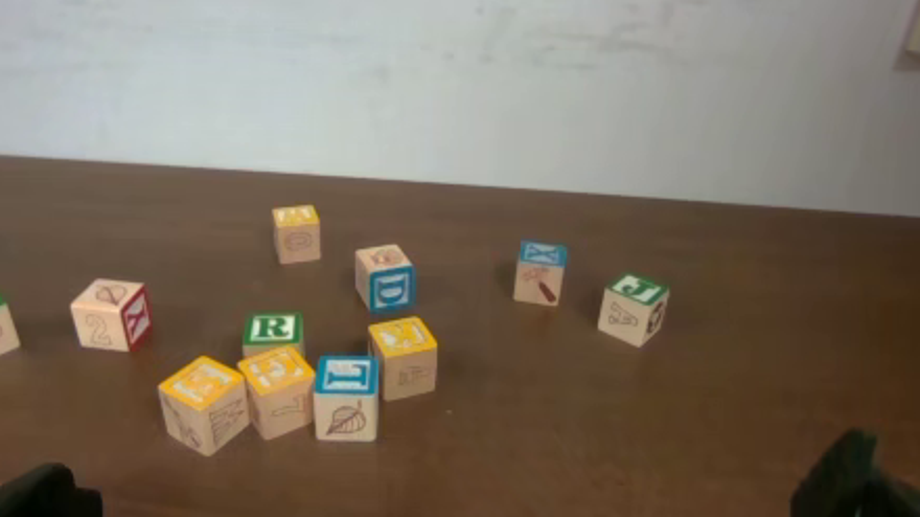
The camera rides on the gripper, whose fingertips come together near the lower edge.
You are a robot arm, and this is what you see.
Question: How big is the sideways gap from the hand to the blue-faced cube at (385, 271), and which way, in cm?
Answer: Left by 2.1 cm.

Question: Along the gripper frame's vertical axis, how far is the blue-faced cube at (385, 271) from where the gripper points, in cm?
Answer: Down by 11.8 cm.

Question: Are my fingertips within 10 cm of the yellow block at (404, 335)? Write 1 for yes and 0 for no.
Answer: 0

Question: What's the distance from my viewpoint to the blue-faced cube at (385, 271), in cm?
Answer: About 43.7 cm.

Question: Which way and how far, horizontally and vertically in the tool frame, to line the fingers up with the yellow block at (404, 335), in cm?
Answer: Left by 0.7 cm and down by 12.1 cm.

